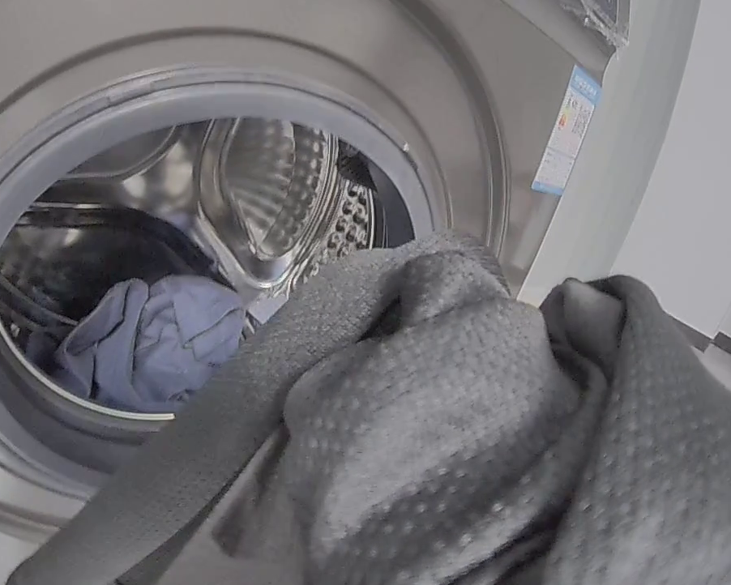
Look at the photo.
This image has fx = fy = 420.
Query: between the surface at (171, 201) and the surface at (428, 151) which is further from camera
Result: surface at (171, 201)
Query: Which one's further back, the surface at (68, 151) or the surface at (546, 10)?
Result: surface at (546, 10)
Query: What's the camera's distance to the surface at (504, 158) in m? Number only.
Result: 0.302
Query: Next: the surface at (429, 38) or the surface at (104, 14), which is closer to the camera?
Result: surface at (104, 14)
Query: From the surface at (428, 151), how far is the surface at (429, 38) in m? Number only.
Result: 0.075
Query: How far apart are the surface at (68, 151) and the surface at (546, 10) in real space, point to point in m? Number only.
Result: 0.310
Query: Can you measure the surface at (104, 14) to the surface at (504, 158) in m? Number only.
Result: 0.278
